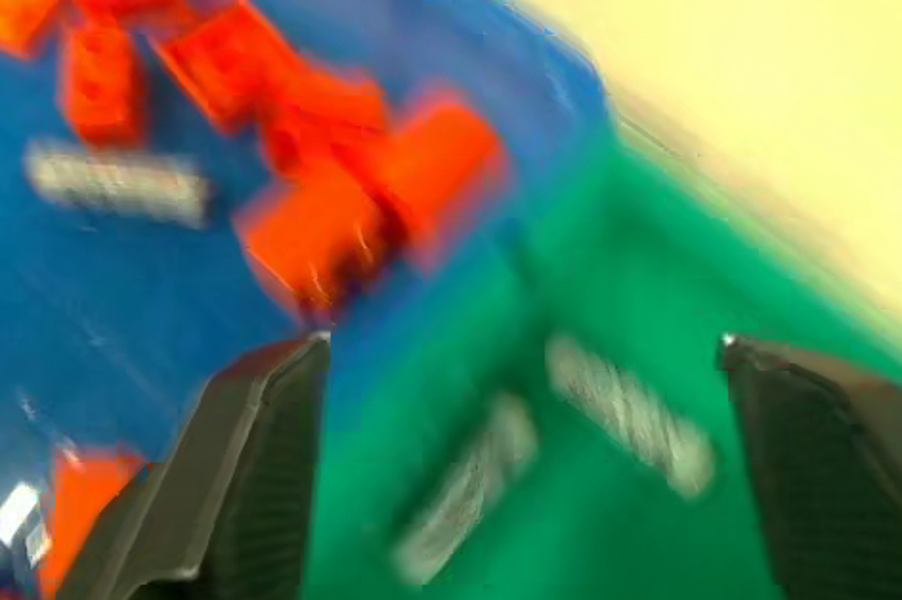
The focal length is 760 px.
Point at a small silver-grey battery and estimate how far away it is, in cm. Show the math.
Pixel: (136, 184)
Opposite edges: (112, 211), (123, 151)
Span in pixels = √((123 - 112)² + (211 - 151)²) = 61 px
Physical span ≈ 1.8 cm
Depth = focal length · physical span / span in pixels = 760 · 1.8 / 61 = 22.4 cm
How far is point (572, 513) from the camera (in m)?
0.178
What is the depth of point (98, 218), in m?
0.212
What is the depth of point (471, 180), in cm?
18.5
